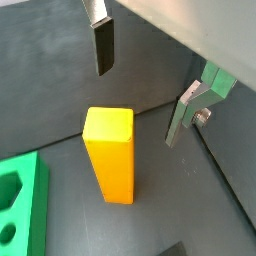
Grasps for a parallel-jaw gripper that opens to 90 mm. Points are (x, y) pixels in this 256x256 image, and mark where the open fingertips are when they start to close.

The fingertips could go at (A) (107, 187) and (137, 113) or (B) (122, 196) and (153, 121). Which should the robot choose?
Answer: A

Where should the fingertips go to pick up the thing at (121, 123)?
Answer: [[76, 154], [140, 124]]

